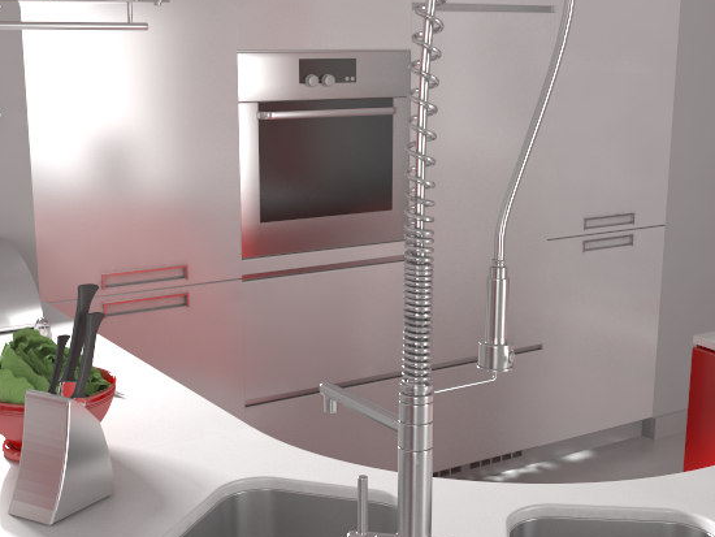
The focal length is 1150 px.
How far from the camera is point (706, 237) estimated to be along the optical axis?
4505 mm

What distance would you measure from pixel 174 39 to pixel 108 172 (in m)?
0.40

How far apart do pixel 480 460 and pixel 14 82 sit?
2104mm

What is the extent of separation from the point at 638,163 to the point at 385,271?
116cm

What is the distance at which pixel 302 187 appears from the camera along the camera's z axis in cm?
346

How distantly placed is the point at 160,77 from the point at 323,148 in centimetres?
56

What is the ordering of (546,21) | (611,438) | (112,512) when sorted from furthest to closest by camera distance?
(611,438) → (546,21) → (112,512)

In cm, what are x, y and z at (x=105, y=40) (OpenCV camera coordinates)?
(-66, -59, 306)

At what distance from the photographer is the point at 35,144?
301 centimetres

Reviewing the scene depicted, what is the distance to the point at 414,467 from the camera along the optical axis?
133 cm

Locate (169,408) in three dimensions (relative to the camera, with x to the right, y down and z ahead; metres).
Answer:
(-0.36, 0.27, 2.19)

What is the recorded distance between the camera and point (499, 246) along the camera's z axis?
1.35 meters

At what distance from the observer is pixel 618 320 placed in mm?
4315

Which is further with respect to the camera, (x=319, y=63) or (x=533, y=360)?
(x=533, y=360)

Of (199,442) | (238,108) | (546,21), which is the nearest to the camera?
(199,442)

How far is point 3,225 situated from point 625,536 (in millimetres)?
1895

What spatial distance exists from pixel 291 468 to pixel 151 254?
57.7 inches

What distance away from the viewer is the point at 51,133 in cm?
302

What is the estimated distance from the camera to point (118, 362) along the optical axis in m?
2.50

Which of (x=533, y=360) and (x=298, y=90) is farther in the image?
(x=533, y=360)

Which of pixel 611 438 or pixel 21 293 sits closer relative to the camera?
pixel 21 293

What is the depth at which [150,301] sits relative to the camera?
3.27 metres

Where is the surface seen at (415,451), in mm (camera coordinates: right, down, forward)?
(67, 212, 1324)
